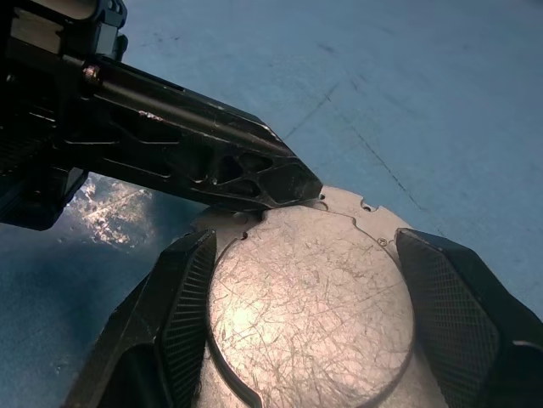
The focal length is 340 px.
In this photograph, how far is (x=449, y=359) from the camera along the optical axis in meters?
0.072

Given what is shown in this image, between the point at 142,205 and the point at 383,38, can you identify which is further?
the point at 383,38

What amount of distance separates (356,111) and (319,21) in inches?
4.36

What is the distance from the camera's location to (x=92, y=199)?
151 mm

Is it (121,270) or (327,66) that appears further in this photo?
(327,66)

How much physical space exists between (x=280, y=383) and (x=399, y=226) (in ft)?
0.214

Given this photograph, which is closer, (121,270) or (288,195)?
(288,195)

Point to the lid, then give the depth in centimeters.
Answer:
(314,297), 8.8 centimeters

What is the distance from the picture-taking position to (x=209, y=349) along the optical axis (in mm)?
83

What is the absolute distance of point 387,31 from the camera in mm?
276

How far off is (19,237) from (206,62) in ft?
0.496

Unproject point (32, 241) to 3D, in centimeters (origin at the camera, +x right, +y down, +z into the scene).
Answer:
(-9.8, 1.5, 13.6)

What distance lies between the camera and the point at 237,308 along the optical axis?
3.36 inches

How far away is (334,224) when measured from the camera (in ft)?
0.337

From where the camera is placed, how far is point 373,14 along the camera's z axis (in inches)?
11.35

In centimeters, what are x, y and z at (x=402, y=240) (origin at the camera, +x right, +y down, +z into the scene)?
(4.0, 1.0, 9.9)

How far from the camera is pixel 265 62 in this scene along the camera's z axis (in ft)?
0.752

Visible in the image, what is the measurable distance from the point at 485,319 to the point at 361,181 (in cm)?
12.0
